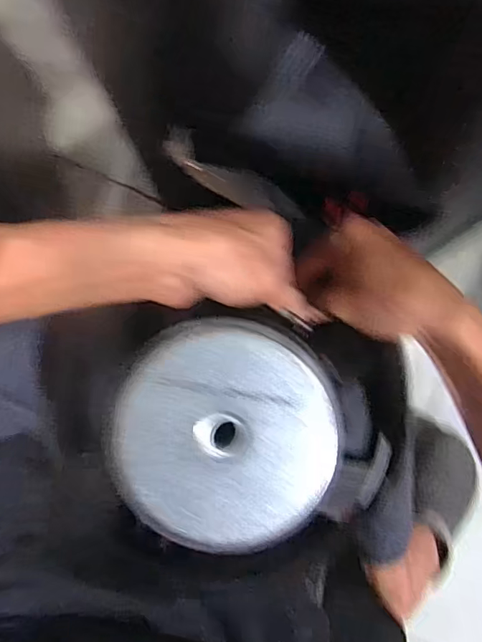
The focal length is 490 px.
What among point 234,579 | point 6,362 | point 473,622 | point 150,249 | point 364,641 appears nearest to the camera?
point 150,249

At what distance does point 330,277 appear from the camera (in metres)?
0.336

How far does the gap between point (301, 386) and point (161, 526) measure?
0.381 ft

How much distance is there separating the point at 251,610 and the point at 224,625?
2.5cm

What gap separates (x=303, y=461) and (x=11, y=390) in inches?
9.11

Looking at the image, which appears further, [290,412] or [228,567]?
[228,567]

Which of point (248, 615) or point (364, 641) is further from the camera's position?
point (364, 641)

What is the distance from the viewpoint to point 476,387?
30.4cm

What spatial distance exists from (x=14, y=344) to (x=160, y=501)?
17.7 cm

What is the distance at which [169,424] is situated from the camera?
0.943 ft

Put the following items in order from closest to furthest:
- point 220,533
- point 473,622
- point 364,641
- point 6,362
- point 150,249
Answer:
point 150,249
point 220,533
point 6,362
point 364,641
point 473,622

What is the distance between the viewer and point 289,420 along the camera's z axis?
0.952 ft

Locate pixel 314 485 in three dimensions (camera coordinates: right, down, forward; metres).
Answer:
(0.044, 0.098, 0.288)

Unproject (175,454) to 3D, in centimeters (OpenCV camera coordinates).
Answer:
(-3.9, 7.9, 28.8)

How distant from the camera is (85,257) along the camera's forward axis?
0.808 ft

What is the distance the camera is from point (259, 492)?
0.291 m

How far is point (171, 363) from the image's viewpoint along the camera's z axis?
0.940 ft

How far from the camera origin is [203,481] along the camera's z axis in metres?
0.290

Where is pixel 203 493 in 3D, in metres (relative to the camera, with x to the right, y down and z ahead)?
(-0.023, 0.103, 0.290)

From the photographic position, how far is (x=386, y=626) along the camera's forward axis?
1.753ft

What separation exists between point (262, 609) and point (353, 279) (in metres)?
0.288

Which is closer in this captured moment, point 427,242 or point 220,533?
point 220,533

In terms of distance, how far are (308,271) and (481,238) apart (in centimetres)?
38.8
